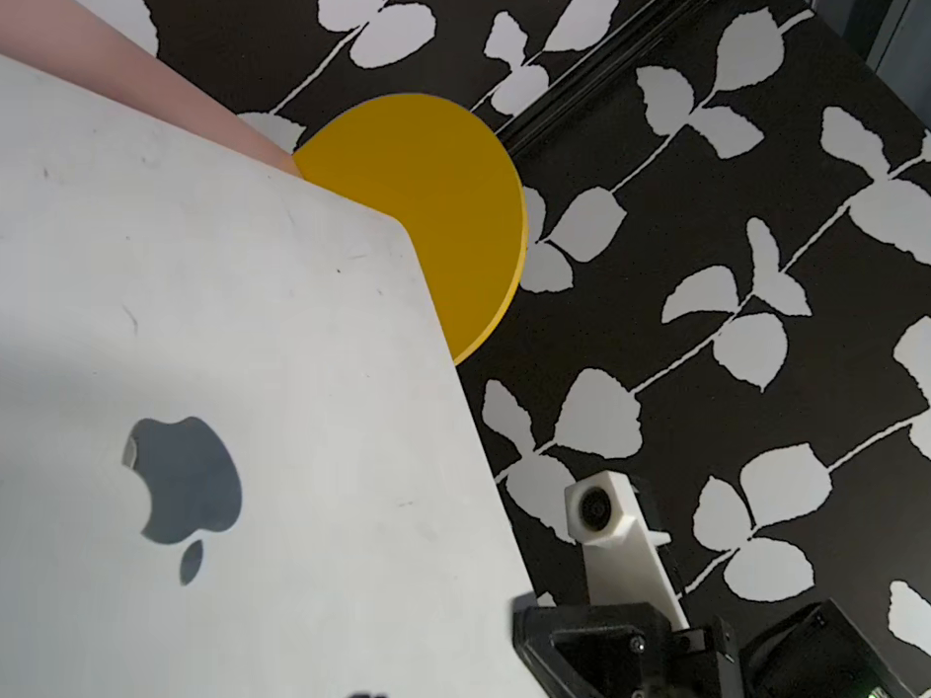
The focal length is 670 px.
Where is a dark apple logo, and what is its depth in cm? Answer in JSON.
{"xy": [181, 462], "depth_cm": 18.6}
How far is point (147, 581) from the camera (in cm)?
16.2
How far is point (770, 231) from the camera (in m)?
0.75
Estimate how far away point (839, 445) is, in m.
0.70
